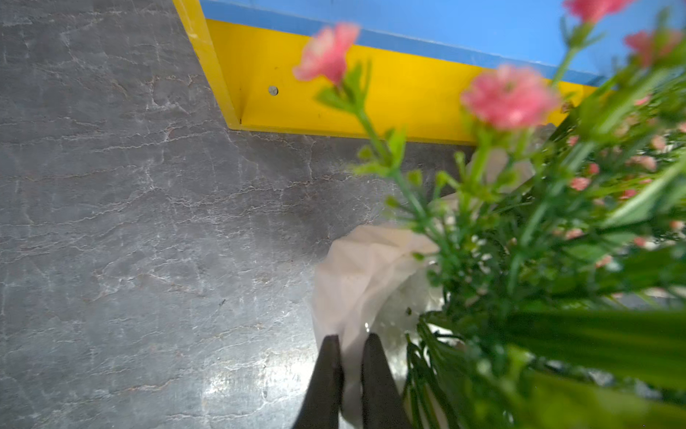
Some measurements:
lens-to-surface at x=198, y=329 distance - 22.7 cm
line length the surface at x=247, y=334 to the surface at x=177, y=75 - 24.5 cm
greater camera distance (the surface at x=408, y=34, the surface at x=546, y=60) - the surface at x=546, y=60
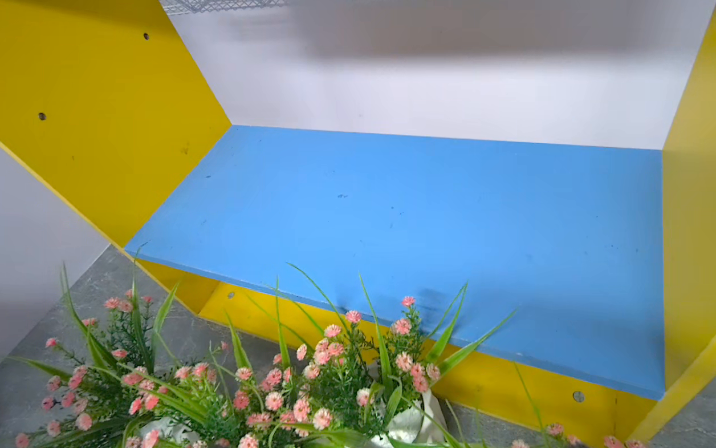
lens-to-surface at x=122, y=200 distance - 42.1 cm
line length the surface at x=11, y=69 to the surface at x=641, y=262 - 49.6 cm
greater camera distance (the surface at x=641, y=262, the surface at x=81, y=136) - the surface at x=81, y=136
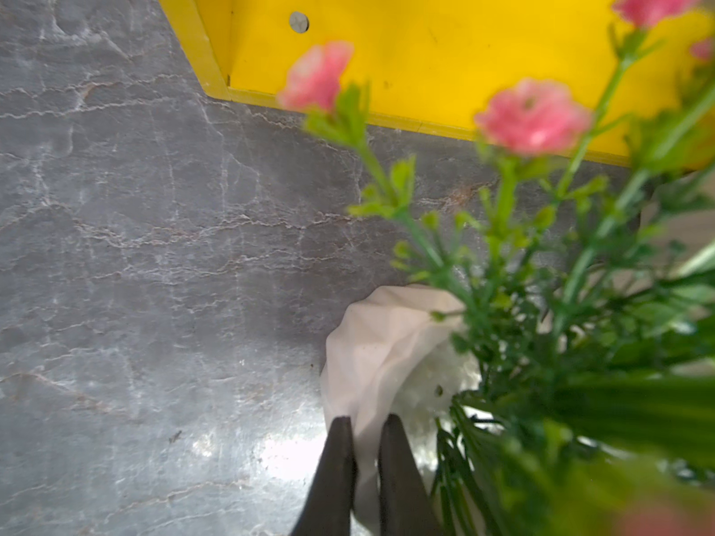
lens-to-surface at x=209, y=158 distance - 15.1 cm
line length the surface at x=156, y=212 to the surface at x=448, y=100 - 16.4 cm
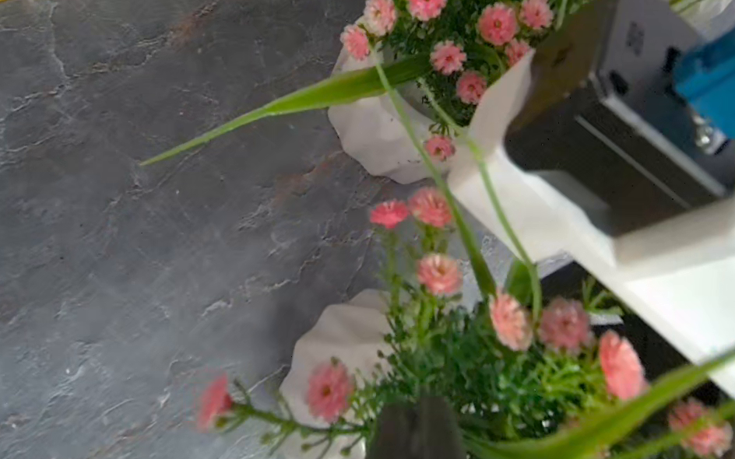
lens-to-surface at x=4, y=446 distance - 25.0 cm
line length the surface at x=573, y=331 to the surface at x=183, y=208 - 21.1 cm
